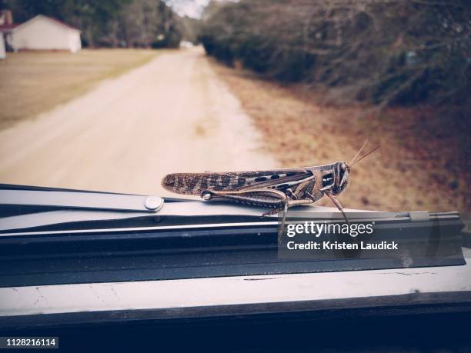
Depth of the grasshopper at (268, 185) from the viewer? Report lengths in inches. 5.8
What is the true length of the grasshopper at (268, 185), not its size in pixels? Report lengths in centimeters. 5.4
